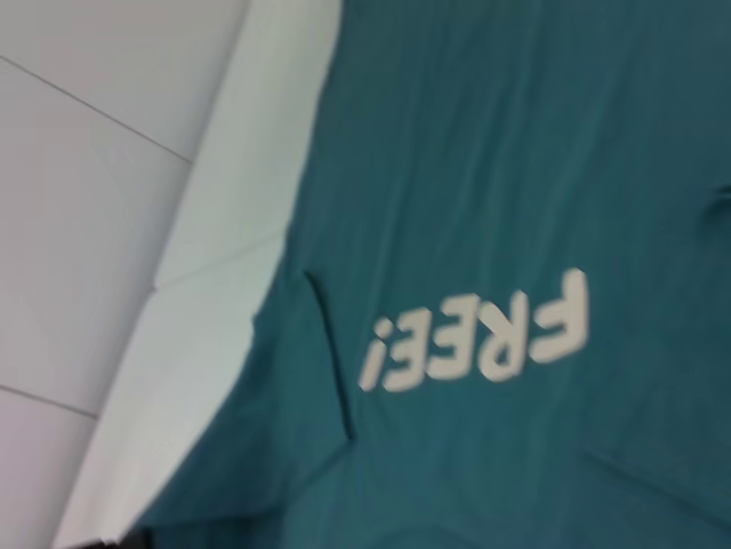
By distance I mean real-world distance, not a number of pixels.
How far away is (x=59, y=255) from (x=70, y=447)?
0.795 feet

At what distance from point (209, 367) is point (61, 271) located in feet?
1.075

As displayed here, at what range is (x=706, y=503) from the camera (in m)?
0.269

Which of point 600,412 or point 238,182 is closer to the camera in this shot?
point 600,412

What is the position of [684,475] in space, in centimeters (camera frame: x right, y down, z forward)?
(12.5, 7.9, 28.0)

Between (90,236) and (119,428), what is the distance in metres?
0.264

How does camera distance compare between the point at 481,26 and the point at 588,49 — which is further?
the point at 481,26

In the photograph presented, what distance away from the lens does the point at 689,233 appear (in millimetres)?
324

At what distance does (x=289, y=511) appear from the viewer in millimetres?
480

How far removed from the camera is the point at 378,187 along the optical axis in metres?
0.564

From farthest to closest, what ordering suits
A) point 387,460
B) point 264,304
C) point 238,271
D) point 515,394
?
point 238,271 > point 264,304 > point 387,460 > point 515,394

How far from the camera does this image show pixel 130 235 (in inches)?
37.33

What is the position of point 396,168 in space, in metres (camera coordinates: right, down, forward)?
(0.020, -0.087, 0.554)

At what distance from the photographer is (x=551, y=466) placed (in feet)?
1.087

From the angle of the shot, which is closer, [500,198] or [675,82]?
[675,82]

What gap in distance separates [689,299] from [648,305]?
0.020 m

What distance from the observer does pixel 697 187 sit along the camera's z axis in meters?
0.331

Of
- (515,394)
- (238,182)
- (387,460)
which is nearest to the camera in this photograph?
(515,394)

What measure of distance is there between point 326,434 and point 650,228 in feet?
0.838

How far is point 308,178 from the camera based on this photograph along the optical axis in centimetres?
67.2

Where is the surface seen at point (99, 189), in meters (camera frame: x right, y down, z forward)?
(-0.362, -0.117, 0.928)

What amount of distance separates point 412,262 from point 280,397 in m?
0.157

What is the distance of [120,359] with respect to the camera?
922 mm
